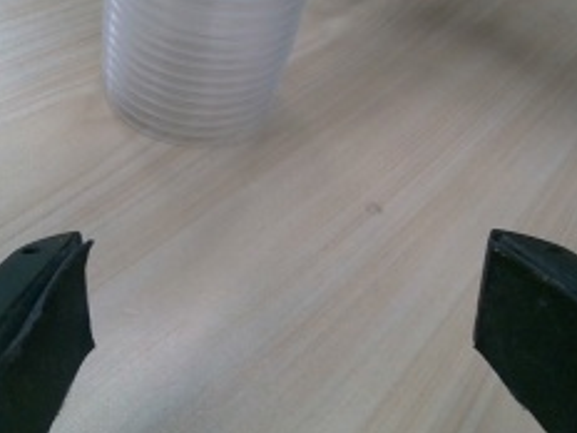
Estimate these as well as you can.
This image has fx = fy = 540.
> distance from camera to pixel 202,130?
A) 103 millimetres
B) 199 millimetres
C) 53 millimetres
B
> How long would a straight line from pixel 473,172 to pixel 386,357 be?
A) 57 millimetres
B) 103 millimetres
C) 31 millimetres
B
> is pixel 473,172 behind pixel 85,414 depth-wise
A) No
B) Yes
B
